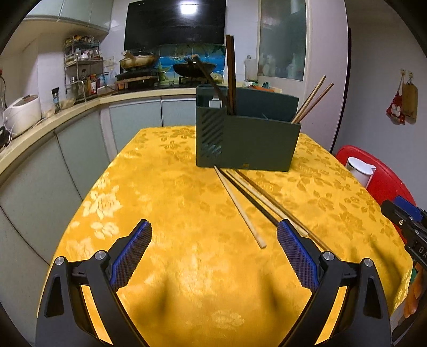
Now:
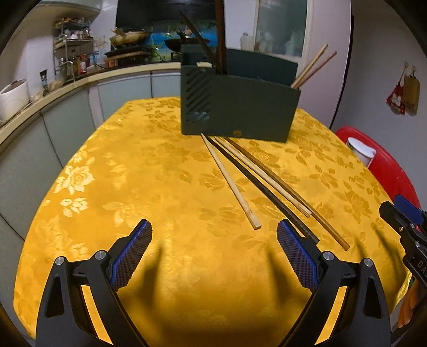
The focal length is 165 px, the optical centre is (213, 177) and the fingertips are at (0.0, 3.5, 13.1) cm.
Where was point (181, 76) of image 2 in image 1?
[197, 116]
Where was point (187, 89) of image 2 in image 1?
[202, 128]
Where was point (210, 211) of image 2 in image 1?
[226, 235]
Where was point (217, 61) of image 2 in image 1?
[228, 102]
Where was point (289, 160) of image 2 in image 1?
[290, 188]
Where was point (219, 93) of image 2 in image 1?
[230, 131]
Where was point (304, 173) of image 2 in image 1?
[303, 199]
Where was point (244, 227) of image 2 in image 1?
[252, 247]
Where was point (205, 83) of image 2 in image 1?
[218, 123]
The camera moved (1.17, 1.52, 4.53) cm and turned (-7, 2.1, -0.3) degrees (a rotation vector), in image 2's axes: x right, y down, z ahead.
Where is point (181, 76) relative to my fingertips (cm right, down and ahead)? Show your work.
In image 1: (197, 116)
Lens distortion: too large to triangulate
Depth ~ 22.3 cm
Right of the camera ~ -4.9 cm
Down from the camera ~ -15.9 cm
From the fingertips = (right, down, depth) - fingertips = (-4.9, -15.9, 22.3) - (0.0, 3.5, 13.1) = (-4.9, -19.4, 9.2) cm
If I closed now, would that point be between the fingertips? no
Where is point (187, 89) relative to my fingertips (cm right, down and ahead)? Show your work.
In image 1: (202, 128)
Lens distortion: too large to triangulate
Depth ~ 23.7 cm
Right of the camera ~ -4.2 cm
Down from the camera ~ -14.2 cm
From the fingertips = (right, down, depth) - fingertips = (-4.2, -14.2, 23.7) - (0.0, 3.5, 13.1) = (-4.2, -17.7, 10.6) cm
If I closed now, would that point be between the fingertips? no
